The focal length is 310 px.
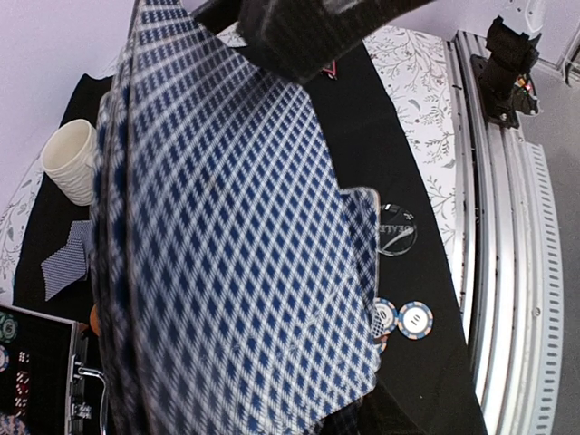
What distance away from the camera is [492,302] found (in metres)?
0.29

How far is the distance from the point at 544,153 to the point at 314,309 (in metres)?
0.54

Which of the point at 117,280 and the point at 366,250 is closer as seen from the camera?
the point at 117,280

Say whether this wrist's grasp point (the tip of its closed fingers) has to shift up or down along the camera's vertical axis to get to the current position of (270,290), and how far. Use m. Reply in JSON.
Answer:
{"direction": "up", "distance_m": 0.037}

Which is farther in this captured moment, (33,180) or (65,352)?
(33,180)

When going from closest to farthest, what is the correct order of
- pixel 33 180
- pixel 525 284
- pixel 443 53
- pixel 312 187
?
pixel 312 187 → pixel 525 284 → pixel 33 180 → pixel 443 53

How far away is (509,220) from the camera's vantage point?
0.33 meters

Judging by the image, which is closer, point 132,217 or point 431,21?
point 132,217

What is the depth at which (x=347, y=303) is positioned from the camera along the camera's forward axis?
0.07 meters

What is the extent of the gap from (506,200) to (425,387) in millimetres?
265

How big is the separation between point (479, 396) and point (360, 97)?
432 millimetres

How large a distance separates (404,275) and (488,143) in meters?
0.26

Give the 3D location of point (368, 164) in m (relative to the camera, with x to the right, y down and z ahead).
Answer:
(0.103, -0.063, 0.383)

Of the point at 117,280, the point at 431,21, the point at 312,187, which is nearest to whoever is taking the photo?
the point at 117,280

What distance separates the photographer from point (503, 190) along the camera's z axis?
355 millimetres

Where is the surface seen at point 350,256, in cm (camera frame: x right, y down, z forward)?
(1.5, 1.0, 7.1)

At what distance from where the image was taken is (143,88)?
0.142 ft

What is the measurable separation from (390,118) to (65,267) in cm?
49.9

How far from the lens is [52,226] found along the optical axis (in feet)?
1.22

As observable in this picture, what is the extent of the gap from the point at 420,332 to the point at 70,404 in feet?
1.25

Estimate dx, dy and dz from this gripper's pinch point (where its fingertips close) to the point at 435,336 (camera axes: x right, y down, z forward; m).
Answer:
(0.153, 0.076, 0.185)

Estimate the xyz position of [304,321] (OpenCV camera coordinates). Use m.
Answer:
(0.004, 0.022, 0.061)

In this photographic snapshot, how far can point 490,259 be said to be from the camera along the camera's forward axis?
31.3cm

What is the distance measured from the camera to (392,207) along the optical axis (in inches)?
13.78

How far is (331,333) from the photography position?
6.3cm

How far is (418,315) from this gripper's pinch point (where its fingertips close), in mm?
245

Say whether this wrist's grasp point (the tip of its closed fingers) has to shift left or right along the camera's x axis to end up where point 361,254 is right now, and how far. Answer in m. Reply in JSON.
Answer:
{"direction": "right", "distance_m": 0.018}
